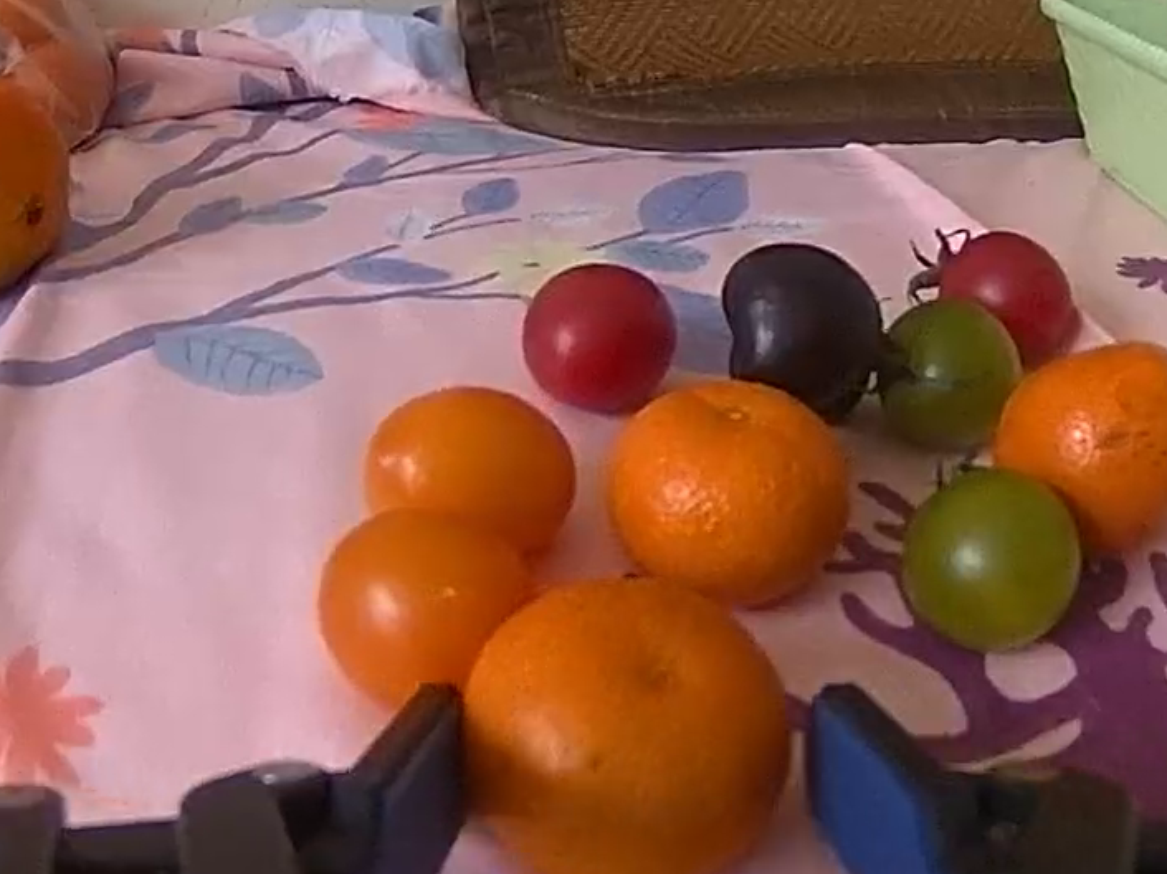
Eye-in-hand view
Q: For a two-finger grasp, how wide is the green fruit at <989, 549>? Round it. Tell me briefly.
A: A gripper closing on the green fruit at <989, 549> needs an opening of about 3cm.
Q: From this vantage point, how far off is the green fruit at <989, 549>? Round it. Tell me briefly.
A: Along the camera's viewing axis, the green fruit at <989, 549> is 18cm out.
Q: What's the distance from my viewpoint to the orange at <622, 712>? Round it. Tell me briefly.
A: The camera sees the orange at <622, 712> at a depth of 14cm.
